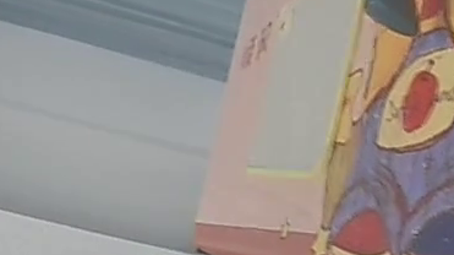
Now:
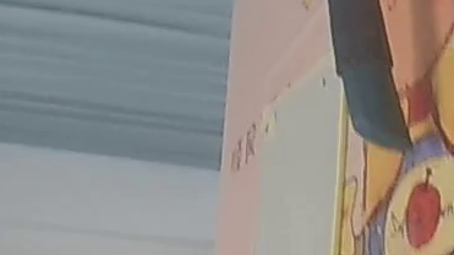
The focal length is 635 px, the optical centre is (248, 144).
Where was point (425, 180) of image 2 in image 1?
[426, 70]
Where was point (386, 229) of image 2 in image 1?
[382, 115]
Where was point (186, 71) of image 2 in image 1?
out of view
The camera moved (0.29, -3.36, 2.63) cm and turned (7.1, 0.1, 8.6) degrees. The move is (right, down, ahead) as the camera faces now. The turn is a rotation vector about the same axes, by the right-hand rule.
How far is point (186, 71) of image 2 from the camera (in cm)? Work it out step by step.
Match in image 1: out of view, so can't triangulate
Estimated depth: about 260.2 cm
